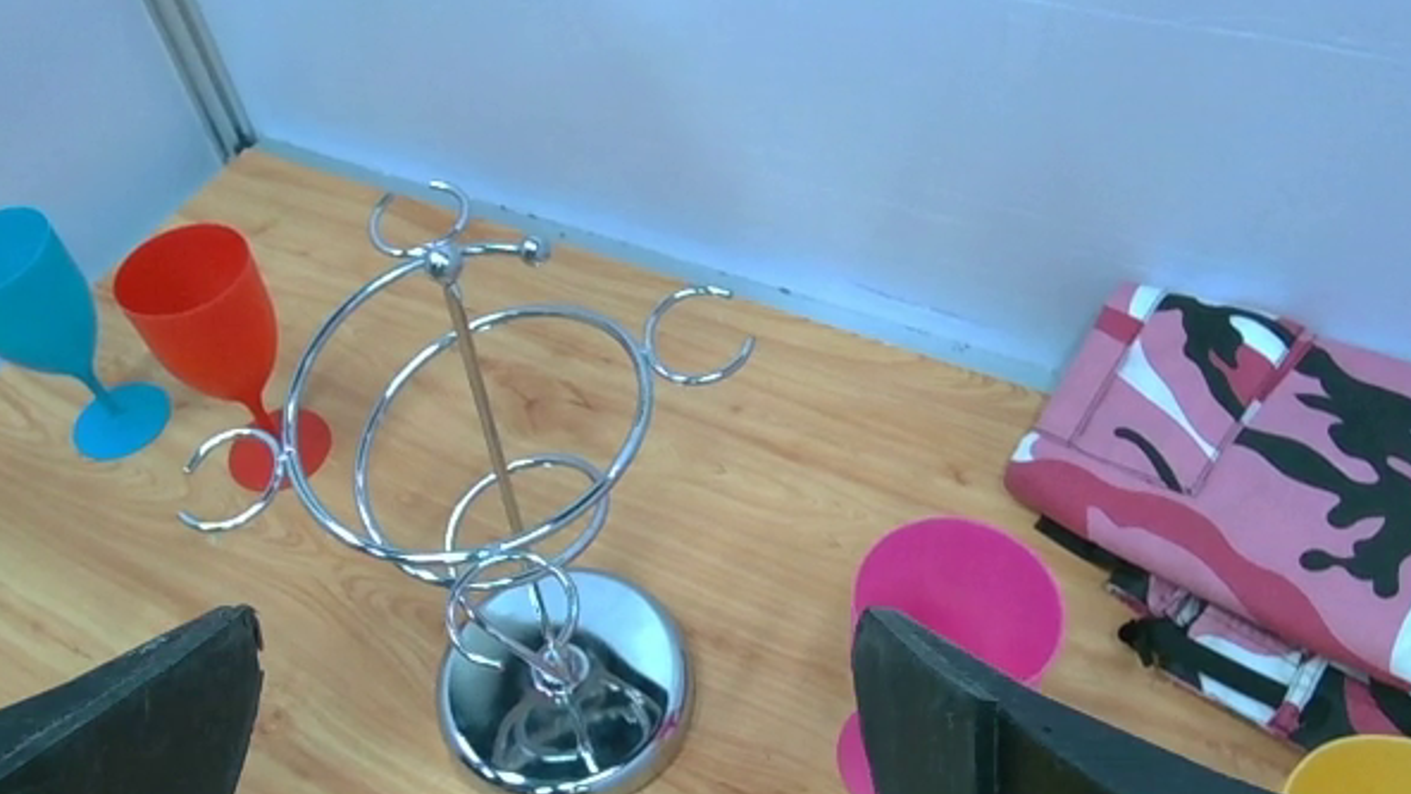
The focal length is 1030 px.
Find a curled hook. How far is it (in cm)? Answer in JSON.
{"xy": [690, 292], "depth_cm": 75.4}
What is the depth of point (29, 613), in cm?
67.1
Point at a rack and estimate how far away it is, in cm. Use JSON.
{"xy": [563, 685], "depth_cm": 56.5}
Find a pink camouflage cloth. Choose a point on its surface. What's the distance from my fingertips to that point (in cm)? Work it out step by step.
Where the fingertips would meet: at (552, 634), depth ≈ 14.9 cm
Pink camouflage cloth: at (1343, 518), depth ≈ 50.8 cm
Forward = object depth - fingertip depth = 50.8 - 14.9 = 35.9 cm
Right of the fingertips ≈ 38.1 cm
Down from the fingertips ≈ -1.0 cm
Straight-line distance = √(forward² + right² + down²) = √(35.9² + 38.1² + (-1.0)²) = 52.4 cm
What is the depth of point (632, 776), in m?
0.542
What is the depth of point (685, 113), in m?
0.702
